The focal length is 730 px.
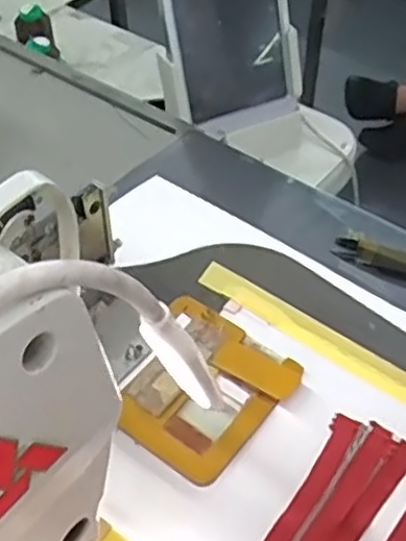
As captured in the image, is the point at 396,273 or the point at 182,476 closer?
the point at 182,476

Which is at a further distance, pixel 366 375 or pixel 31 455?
pixel 366 375

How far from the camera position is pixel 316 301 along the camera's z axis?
559 mm

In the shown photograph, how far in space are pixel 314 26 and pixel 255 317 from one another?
185.8 cm

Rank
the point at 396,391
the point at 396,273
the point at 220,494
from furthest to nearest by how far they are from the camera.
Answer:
1. the point at 396,273
2. the point at 396,391
3. the point at 220,494

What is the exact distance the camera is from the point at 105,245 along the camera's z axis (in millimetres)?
516

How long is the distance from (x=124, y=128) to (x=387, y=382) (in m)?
0.381

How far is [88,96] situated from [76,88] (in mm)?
18

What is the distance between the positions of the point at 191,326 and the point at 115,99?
337 mm

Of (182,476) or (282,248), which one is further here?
(282,248)

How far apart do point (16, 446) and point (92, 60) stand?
0.880 metres

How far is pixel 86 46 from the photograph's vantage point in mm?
1048

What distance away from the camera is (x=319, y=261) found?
1.939 ft

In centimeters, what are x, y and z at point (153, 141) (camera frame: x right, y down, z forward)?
(-4.8, -12.7, 71.5)

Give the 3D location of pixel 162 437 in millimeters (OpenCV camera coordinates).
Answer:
(-26, 108, 476)

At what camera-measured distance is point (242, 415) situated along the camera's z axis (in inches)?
18.98

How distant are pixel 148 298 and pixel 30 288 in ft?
0.208

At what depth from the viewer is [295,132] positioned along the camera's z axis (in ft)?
2.899

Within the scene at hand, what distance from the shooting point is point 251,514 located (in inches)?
17.42

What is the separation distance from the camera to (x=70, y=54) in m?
1.038

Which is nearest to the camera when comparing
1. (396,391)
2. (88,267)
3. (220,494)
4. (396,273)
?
(88,267)

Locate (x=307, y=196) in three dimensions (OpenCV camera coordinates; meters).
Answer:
(0.092, -0.066, 0.649)

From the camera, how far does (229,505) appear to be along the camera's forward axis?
1.463 feet
